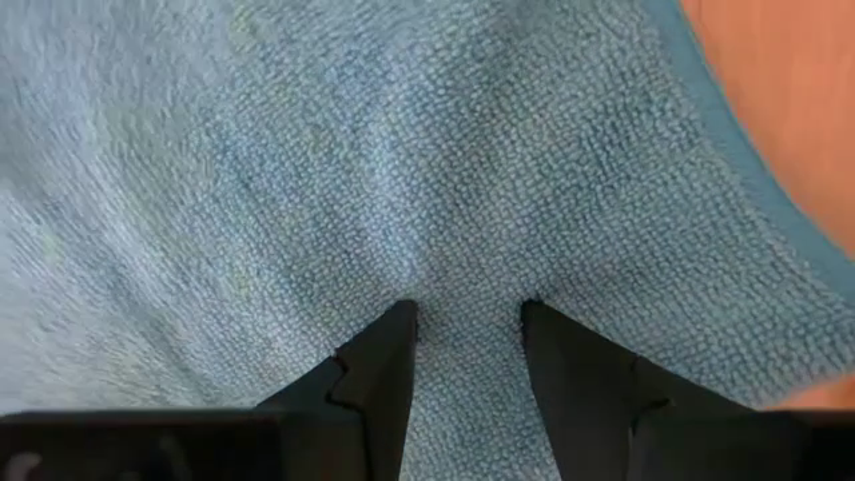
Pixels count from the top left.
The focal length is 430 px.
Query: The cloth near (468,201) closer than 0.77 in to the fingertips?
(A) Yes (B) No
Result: (B) No
